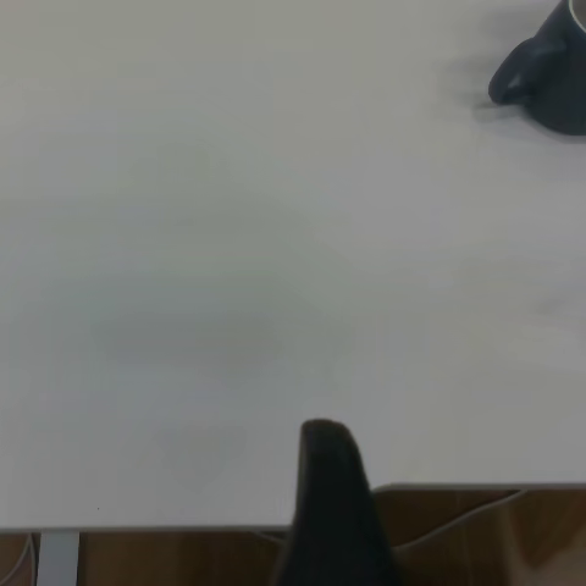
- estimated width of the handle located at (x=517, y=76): 29 mm
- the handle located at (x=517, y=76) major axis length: 59 mm
